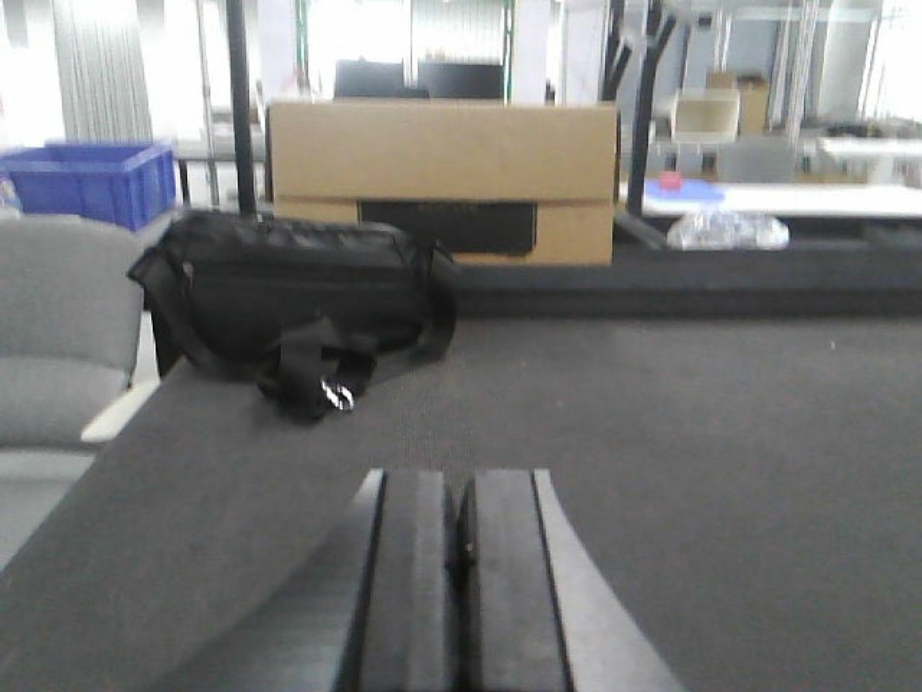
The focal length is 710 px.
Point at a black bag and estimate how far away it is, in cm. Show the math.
Pixel: (285, 303)
Endpoints: (151, 306), (452, 327)
Size in the image = sqrt((452 - 151)^2 + (327 - 306)^2) = 302 px
True size ≈ 33.0 cm
Distance = focal length * true size / size in the image = 710 * 33.0 / 302 = 77.6 cm
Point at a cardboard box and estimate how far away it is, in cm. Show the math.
Pixel: (523, 176)
Endpoints: (275, 175), (616, 187)
Size in the image = sqrt((616 - 275)^2 + (187 - 175)^2) = 341 px
True size ≈ 44.2 cm
Distance = focal length * true size / size in the image = 710 * 44.2 / 341 = 92.0 cm
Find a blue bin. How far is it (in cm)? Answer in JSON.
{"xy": [117, 183], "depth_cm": 139.8}
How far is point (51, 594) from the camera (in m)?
0.442
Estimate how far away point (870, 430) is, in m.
0.659
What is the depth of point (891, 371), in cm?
79.9
